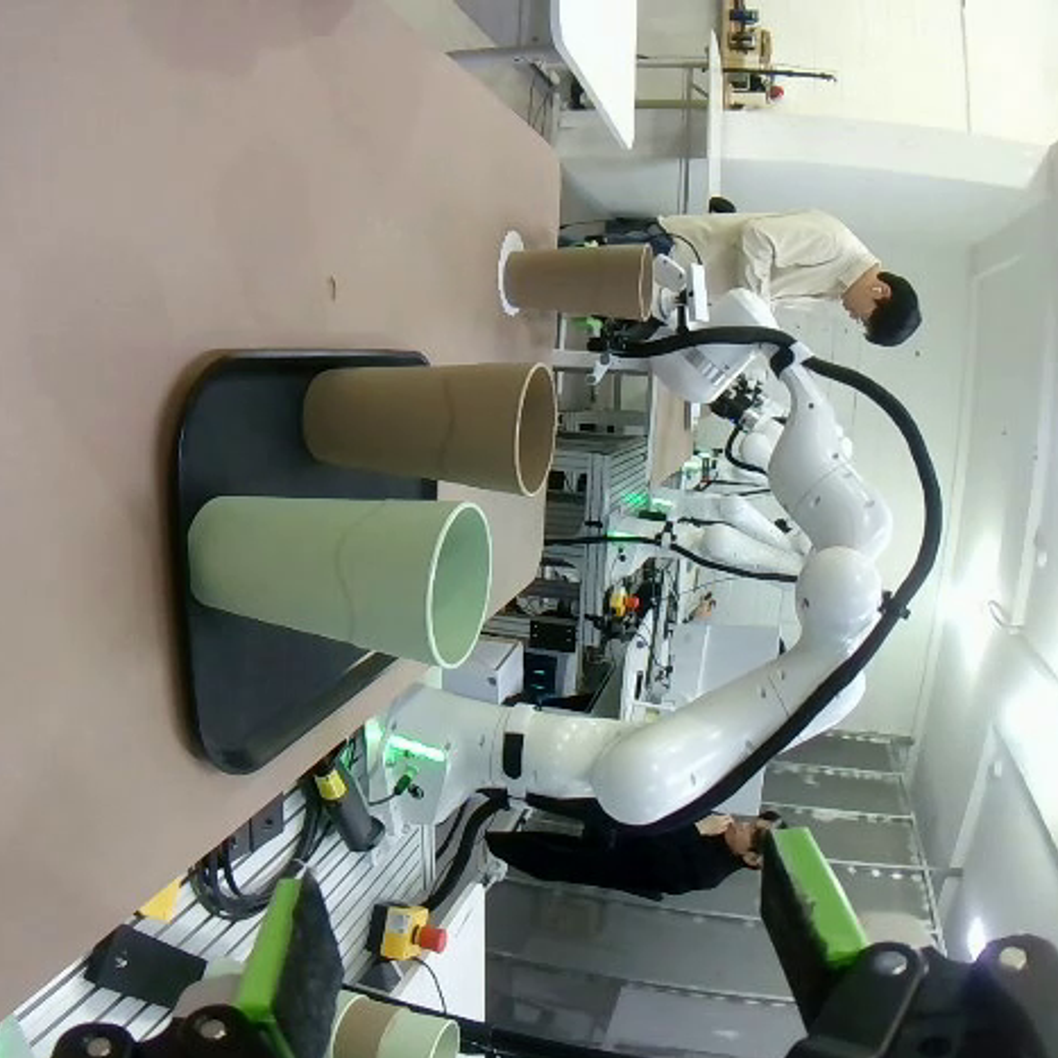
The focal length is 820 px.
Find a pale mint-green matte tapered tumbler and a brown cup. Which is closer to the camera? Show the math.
Pale mint-green matte tapered tumbler: at (372, 576), depth ≈ 38.2 cm
Brown cup: at (467, 424), depth ≈ 47.9 cm
Compare the depths: 38.2 < 47.9
Closer to the camera: pale mint-green matte tapered tumbler
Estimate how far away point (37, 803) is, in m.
0.335
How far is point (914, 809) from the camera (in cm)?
444.6
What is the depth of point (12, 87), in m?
0.251
